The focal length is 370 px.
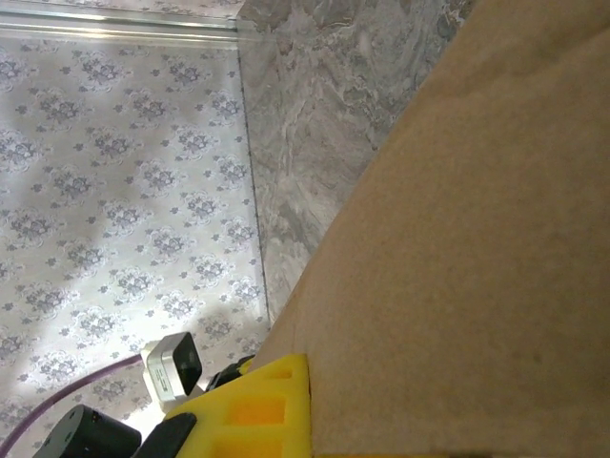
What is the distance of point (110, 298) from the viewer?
0.617 meters

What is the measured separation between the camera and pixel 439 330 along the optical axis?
5.3 cm

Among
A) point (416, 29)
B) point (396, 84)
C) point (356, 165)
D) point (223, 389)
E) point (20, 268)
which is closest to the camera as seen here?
point (223, 389)

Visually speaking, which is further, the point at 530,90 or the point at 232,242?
the point at 232,242

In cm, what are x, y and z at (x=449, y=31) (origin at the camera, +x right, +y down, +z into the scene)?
(9.4, -12.9, 24.1)

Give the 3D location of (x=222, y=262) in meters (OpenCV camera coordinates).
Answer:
(-0.157, 0.062, 0.697)

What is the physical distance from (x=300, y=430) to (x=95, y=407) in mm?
713

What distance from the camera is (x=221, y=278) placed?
27.49 inches

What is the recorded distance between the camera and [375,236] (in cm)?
7.4

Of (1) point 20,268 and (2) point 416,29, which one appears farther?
(1) point 20,268

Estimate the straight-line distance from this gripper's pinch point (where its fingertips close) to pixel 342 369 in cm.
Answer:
2.8

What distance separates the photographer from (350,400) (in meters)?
0.063

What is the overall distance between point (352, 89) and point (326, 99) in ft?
0.167

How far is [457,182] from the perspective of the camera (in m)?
0.060

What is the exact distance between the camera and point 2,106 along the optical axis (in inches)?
21.07

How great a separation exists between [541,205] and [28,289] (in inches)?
27.48

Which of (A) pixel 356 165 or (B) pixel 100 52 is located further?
(B) pixel 100 52

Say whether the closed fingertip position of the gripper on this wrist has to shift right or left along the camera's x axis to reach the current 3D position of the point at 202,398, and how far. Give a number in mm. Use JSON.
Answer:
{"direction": "left", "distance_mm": 21}

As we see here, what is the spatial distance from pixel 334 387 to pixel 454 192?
42 mm

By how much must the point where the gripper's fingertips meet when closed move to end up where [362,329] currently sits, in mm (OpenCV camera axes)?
(9, -17, -26)

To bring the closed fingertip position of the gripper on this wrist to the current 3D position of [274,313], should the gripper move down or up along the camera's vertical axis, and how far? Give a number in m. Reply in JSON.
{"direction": "down", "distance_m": 0.117}

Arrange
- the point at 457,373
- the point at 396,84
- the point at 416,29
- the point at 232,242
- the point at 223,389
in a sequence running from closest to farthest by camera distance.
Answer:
1. the point at 457,373
2. the point at 223,389
3. the point at 416,29
4. the point at 396,84
5. the point at 232,242

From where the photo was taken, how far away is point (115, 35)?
0.579 metres

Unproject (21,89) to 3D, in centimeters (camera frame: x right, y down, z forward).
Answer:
(-42.0, -20.6, 54.3)

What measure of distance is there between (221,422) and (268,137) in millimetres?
542

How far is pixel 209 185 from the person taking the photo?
0.674m

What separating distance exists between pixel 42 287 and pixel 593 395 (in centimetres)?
69.7
